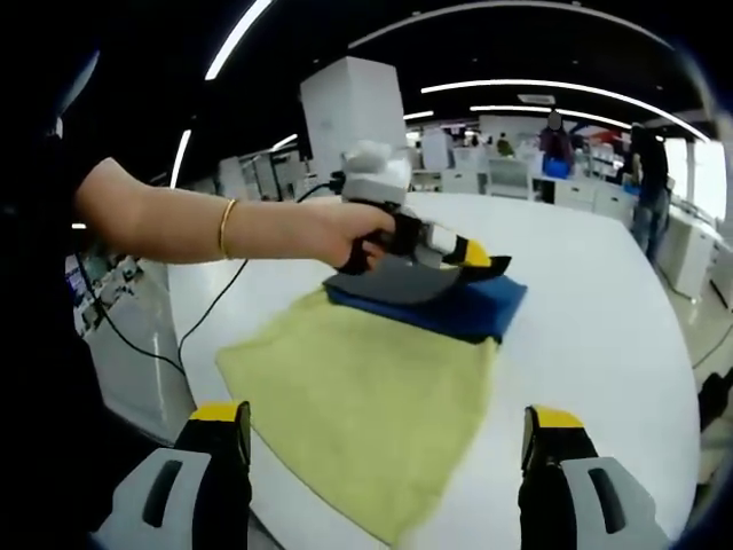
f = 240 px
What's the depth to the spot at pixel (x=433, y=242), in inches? 8.7 in
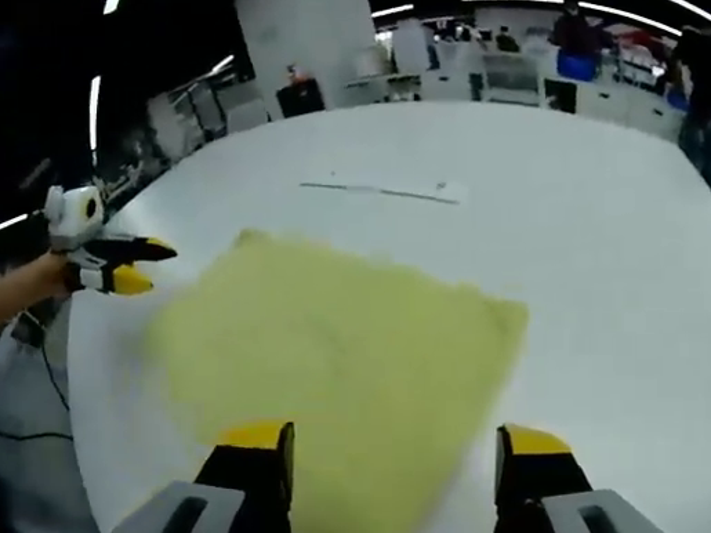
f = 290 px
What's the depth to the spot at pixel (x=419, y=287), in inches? 9.4 in
